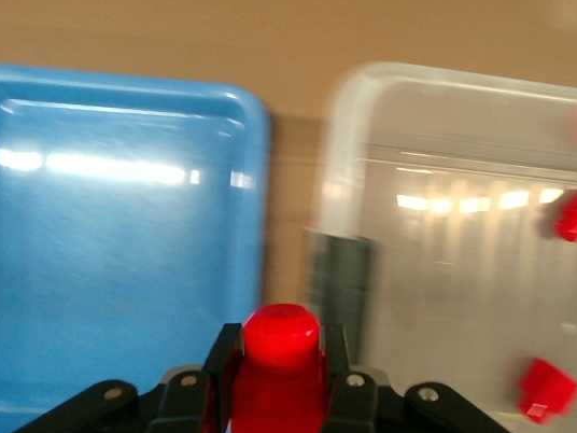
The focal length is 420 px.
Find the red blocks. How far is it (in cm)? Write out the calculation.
Location: (547, 388)
Edge pixels: (529, 419), (560, 370)
Span in pixels = √((560 − 529)² + (419 − 370)²) = 58 px
True span ≈ 5.7 cm
Depth = focal length × true span ÷ span in pixels = 420 × 5.7 ÷ 58 = 41.3 cm
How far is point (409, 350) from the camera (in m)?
0.414
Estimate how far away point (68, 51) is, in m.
0.374
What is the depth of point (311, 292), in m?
0.242
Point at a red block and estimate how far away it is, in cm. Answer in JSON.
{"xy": [278, 376], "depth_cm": 13.5}
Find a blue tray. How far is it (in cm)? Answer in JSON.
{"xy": [112, 247], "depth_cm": 38.3}
